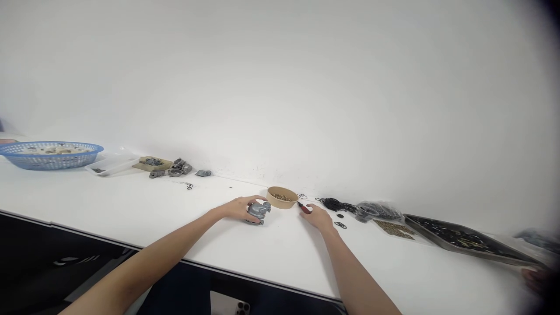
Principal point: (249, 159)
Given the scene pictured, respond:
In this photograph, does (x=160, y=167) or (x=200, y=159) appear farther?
(x=200, y=159)

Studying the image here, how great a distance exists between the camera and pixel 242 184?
2.442 ft

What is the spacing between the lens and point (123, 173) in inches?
24.96

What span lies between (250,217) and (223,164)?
0.46 meters

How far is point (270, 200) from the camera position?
1.923 ft

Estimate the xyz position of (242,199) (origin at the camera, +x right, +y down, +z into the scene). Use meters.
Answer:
(-0.022, 0.170, 0.437)

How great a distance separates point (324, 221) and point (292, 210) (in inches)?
6.01

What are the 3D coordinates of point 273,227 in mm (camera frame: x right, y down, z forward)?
(79, 301, 457)

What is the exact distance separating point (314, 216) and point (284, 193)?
21.4 cm

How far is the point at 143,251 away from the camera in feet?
0.90

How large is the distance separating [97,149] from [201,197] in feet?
2.07

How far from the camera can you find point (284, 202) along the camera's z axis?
60.2cm

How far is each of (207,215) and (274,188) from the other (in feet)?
1.31

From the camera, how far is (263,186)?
76.8cm

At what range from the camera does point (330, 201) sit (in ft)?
2.17

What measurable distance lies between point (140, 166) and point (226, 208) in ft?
1.94

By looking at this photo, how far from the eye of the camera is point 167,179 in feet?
2.13

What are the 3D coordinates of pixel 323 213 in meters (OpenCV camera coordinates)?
(0.264, 0.255, 0.486)

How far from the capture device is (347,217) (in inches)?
24.21
